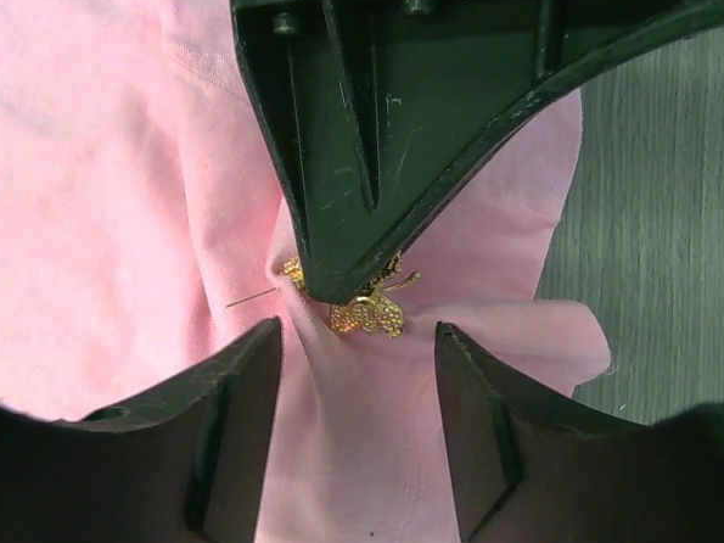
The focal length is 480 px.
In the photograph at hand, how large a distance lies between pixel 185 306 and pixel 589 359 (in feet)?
0.479

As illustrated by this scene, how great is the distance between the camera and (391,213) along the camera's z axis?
11.5 centimetres

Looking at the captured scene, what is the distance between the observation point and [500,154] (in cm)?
18.7

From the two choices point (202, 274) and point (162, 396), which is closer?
point (162, 396)

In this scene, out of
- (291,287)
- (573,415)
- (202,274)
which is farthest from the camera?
(202,274)

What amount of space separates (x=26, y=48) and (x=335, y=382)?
18.5 cm

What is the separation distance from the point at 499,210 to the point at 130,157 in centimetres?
14.6

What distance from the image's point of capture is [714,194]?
190 millimetres

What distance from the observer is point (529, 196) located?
18.4cm

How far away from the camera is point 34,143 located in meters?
0.190

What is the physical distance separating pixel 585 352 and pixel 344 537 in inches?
4.03

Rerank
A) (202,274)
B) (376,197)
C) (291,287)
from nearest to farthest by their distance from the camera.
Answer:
(376,197)
(291,287)
(202,274)

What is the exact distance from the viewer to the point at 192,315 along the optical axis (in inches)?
7.16

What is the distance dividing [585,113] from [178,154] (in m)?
0.165

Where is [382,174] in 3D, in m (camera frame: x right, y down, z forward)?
(0.005, -0.022, 0.111)

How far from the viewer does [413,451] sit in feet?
0.542

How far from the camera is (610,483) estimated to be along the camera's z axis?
0.050 m

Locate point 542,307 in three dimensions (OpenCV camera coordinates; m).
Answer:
(0.060, 0.012, 0.157)

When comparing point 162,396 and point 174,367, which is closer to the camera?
point 162,396

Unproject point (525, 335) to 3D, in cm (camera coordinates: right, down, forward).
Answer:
(5.3, 2.1, 15.4)

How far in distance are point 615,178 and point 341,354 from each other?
0.431ft

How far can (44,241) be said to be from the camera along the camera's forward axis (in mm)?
187

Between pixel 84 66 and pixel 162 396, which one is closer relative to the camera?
pixel 162 396
